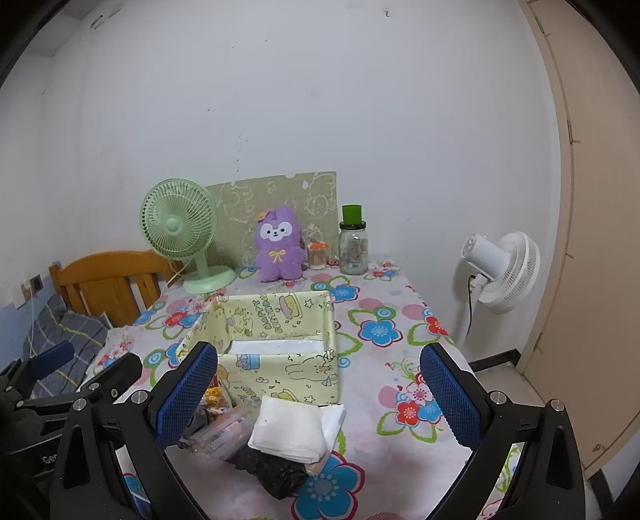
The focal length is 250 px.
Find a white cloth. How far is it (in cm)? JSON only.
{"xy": [287, 430], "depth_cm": 21.9}
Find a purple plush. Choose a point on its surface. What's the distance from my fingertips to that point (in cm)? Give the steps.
Where the fingertips would meet: pixel (320, 342), depth ≈ 12.9 cm
Purple plush: pixel (281, 257), depth ≈ 67.2 cm
Ahead = object depth − fingertip depth = 67.2 − 12.9 = 54.3 cm
Right of the fingertips ≈ -10.3 cm
Down from the fingertips ≈ -8.2 cm
Straight-line distance = √(ahead² + right² + down²) = √(54.3² + (-10.3)² + (-8.2)²) = 55.9 cm
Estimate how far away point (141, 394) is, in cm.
6.3
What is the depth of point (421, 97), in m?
0.610
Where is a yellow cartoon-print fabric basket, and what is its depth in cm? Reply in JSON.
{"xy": [301, 376], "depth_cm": 26.7}
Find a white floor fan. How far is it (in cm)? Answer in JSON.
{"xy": [507, 266], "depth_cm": 61.8}
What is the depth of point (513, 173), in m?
0.698
